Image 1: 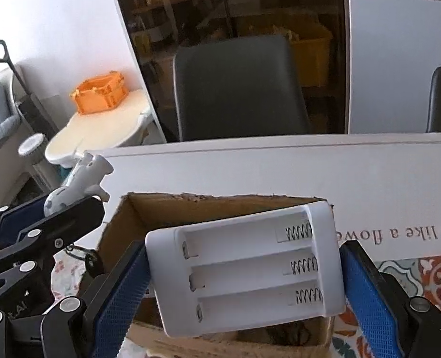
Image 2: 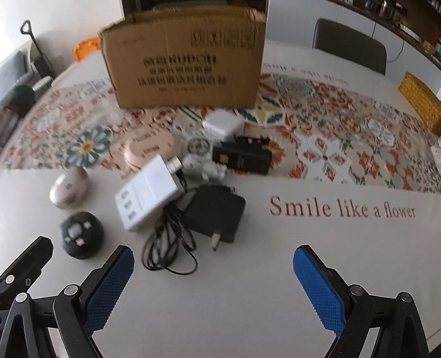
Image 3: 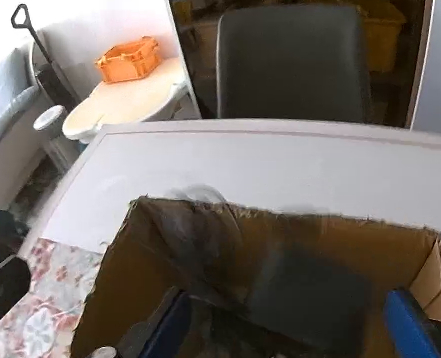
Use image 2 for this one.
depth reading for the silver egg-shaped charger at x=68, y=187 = 20 cm
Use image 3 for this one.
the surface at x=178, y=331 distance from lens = 9 cm
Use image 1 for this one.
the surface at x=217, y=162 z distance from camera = 59 cm
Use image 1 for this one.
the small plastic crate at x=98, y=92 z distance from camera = 142 cm
